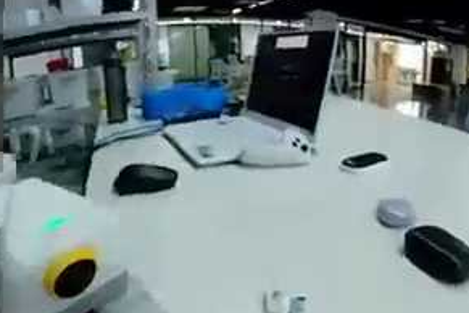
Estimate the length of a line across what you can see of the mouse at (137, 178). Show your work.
Real span ≈ 10.1 cm
Edges: (112, 180), (178, 176)
Span in the image = √((178 - 112)² + (180 - 176)²) = 66 px
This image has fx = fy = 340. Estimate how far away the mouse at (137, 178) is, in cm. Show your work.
Distance from the camera = focal length × real span / span in the image = 340 × 10.1 / 66 = 52.0 cm
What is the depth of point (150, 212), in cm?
43.7
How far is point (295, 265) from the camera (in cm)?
32.9
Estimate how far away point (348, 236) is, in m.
0.376
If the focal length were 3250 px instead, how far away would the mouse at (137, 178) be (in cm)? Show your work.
Distance from the camera = focal length × real span / span in the image = 3250 × 10.1 / 66 = 497.3 cm
